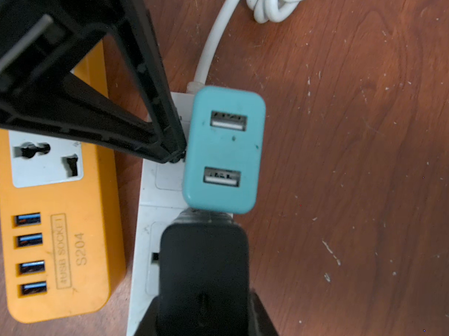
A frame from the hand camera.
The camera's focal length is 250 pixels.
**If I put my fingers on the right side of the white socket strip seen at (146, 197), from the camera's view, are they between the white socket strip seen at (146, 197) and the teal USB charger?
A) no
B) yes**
B

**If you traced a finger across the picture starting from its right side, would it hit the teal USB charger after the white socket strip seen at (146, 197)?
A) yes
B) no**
B

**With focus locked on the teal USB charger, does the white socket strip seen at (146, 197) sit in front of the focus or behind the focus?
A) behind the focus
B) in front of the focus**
A

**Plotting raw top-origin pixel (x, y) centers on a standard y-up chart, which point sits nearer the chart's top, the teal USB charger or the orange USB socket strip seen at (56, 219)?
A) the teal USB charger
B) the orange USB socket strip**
B

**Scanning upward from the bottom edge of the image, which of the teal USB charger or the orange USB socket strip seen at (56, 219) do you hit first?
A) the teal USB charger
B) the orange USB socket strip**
B

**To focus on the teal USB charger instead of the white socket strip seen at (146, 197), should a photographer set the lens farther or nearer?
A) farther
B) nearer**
B

